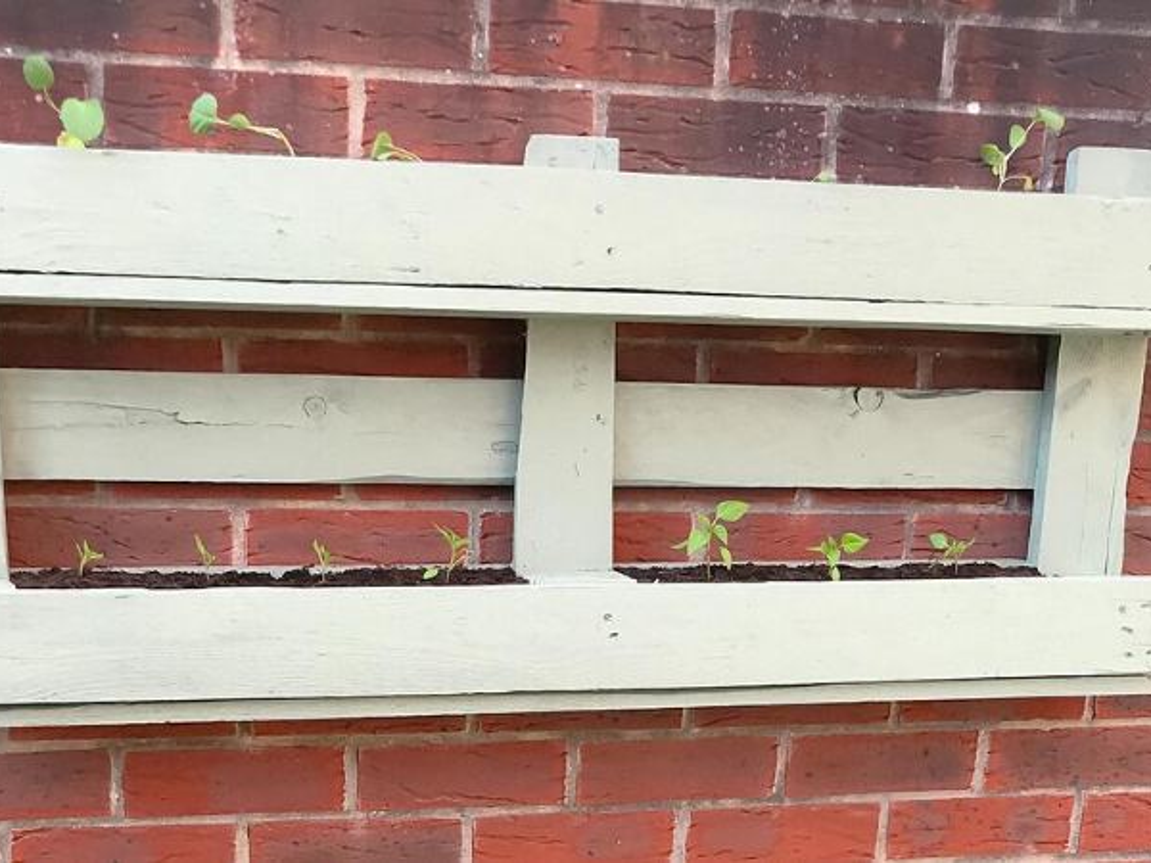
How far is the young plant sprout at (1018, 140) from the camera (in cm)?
92.5
